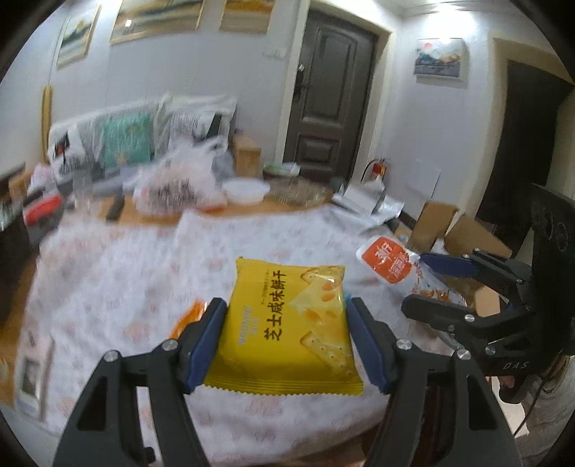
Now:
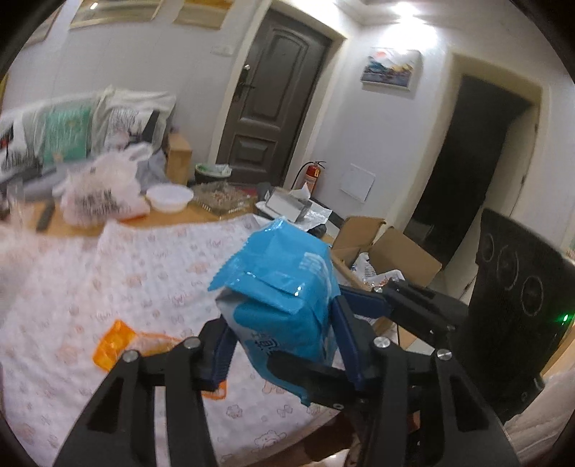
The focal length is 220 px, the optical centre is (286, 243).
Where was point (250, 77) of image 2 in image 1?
[306, 77]
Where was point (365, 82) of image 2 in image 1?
[418, 75]
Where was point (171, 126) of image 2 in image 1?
[235, 128]
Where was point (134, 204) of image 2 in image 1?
[212, 195]
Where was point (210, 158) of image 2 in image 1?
[277, 158]
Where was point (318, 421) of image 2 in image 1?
hidden
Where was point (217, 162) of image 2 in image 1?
[284, 162]
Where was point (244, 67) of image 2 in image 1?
[299, 68]
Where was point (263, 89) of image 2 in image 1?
[321, 88]
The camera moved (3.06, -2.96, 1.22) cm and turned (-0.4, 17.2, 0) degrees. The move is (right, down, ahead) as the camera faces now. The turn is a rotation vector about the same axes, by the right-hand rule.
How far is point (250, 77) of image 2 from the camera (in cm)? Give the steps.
In image 1: (306, 77)
Lens distortion: too large to triangulate
Estimated depth ≈ 162.1 cm
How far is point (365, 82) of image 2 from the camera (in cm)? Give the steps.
In image 1: (418, 75)
Lens distortion: too large to triangulate
Estimated depth ≈ 162.6 cm
